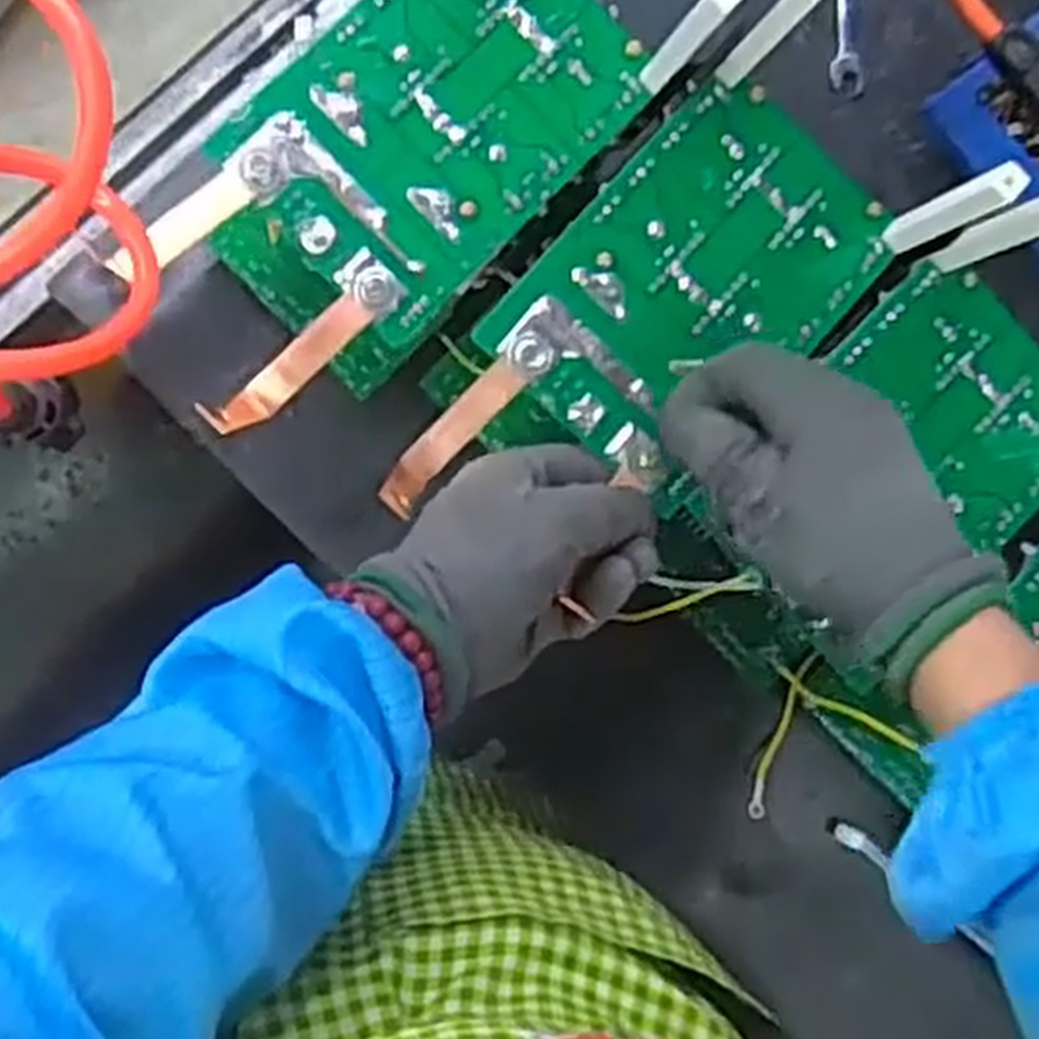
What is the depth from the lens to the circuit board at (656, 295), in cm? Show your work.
Opposite edges: (818, 146), (556, 422)
Actual size across the view ≈ 15.9 cm
Size in the image = √((818 − 556)² + (422 − 146)²) = 381 px
Focal length ≈ 1210 px
Distance from the camera = focal length × actual size / size in the image = 1210 × 15.9 / 381 = 50.5 cm
